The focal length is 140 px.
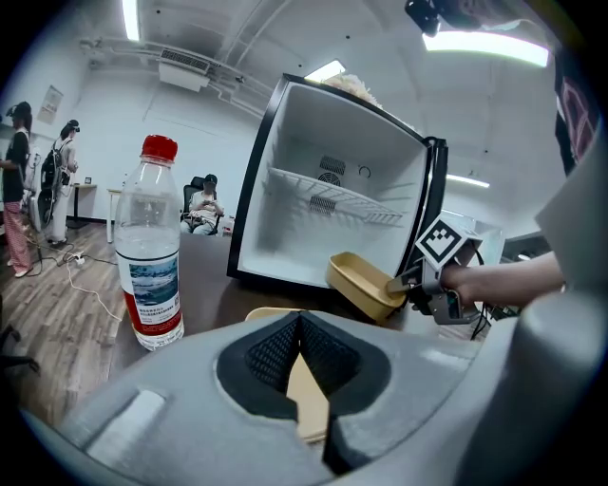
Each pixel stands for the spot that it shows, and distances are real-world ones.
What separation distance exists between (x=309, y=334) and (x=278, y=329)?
0.083 ft

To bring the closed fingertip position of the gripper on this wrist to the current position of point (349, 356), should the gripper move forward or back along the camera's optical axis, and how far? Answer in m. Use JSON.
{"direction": "back", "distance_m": 0.052}

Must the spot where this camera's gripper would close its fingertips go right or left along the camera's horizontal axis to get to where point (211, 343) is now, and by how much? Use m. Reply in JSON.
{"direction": "left", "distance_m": 0.053}

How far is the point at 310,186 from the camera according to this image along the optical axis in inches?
13.77

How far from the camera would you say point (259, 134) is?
0.762 feet

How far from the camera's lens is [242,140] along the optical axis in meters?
2.649

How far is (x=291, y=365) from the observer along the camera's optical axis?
0.285ft

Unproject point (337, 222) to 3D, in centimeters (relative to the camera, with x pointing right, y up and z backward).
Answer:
(13.5, 6.4, -50.5)

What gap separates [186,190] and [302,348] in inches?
98.45

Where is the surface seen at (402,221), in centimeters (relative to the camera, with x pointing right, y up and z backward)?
(27.3, 5.0, -33.5)

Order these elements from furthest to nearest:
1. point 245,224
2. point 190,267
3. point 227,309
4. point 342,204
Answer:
point 342,204, point 190,267, point 245,224, point 227,309

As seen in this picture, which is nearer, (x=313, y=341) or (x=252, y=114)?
(x=313, y=341)

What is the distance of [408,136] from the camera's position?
0.264 m

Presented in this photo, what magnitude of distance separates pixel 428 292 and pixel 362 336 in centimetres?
21.0

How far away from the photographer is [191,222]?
1.491 m

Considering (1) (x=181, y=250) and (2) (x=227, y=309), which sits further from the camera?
(1) (x=181, y=250)

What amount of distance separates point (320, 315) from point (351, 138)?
1.487ft

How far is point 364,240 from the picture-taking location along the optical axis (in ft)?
1.616

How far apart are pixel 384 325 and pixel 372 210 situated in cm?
32.1

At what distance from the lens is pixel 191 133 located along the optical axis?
6.578 feet

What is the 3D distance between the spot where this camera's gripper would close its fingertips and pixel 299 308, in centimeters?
20.1

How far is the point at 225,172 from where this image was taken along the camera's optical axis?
2.669 metres

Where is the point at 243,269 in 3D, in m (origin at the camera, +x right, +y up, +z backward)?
(-0.117, -0.060, -0.283)

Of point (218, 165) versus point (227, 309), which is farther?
point (218, 165)

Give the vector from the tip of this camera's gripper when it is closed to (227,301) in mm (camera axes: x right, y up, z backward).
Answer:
(-146, -63, -134)

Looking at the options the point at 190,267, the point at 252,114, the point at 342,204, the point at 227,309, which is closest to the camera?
the point at 227,309

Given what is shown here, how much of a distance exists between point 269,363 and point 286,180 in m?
0.360
